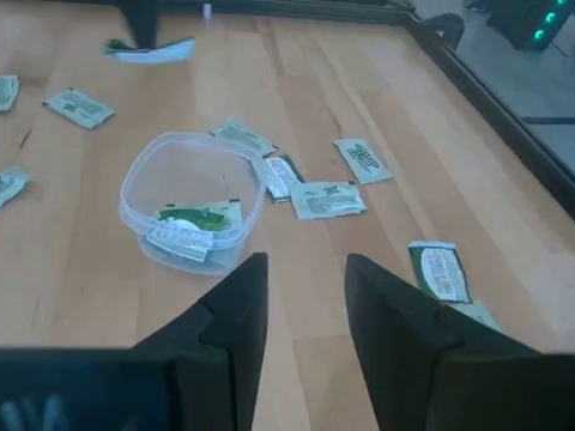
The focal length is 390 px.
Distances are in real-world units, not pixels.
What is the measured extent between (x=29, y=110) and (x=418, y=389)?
15.64 inches

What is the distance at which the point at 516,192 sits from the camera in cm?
37.9

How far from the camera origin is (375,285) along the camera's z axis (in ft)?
0.276

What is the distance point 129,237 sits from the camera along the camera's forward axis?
0.271m

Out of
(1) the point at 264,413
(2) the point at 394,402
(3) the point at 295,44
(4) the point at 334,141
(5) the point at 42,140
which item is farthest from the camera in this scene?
(3) the point at 295,44

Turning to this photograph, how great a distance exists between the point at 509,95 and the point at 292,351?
2657 mm

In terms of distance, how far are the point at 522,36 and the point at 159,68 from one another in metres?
3.274

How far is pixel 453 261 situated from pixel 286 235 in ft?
0.430

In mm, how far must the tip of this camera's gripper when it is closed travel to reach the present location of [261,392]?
136

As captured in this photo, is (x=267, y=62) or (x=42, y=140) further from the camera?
(x=267, y=62)

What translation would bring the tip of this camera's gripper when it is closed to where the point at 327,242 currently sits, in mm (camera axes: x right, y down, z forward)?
(25, 2, 188)

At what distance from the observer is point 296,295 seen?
0.861 feet

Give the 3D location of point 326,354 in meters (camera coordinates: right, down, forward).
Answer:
(0.024, 0.086, 0.238)

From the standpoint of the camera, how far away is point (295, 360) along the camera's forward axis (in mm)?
232

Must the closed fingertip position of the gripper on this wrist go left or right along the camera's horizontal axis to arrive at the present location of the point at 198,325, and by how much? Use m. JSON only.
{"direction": "left", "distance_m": 0.021}

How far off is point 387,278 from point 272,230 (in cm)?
21.1

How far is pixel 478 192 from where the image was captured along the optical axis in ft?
1.209

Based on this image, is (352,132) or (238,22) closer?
(352,132)

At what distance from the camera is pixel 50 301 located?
23.0cm

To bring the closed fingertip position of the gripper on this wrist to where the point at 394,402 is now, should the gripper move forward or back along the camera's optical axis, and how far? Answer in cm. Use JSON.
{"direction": "back", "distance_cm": 3.4}

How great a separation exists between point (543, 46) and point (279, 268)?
3.476m

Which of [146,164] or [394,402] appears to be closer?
[394,402]

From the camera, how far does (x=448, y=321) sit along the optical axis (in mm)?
68

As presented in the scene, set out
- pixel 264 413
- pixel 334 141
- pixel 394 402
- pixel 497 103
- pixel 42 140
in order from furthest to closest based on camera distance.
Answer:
pixel 497 103 > pixel 334 141 > pixel 42 140 > pixel 264 413 > pixel 394 402

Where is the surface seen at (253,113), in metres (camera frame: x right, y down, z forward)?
(-0.035, -0.105, 0.392)

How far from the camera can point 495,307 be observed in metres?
0.283

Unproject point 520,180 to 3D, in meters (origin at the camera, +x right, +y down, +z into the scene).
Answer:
(0.234, -0.036, 0.394)
